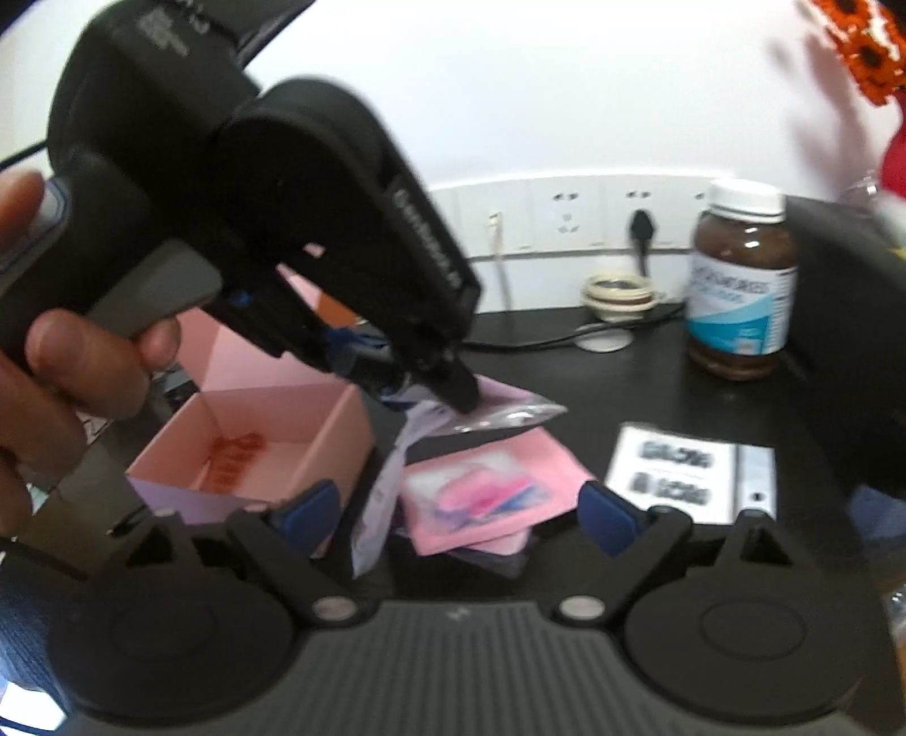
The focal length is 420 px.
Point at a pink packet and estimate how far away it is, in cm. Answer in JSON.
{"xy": [498, 489], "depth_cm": 25.3}
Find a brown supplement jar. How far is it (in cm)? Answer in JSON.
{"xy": [743, 251], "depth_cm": 24.9}
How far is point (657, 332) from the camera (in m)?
0.399
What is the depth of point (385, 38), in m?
0.359
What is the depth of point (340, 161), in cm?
6.8
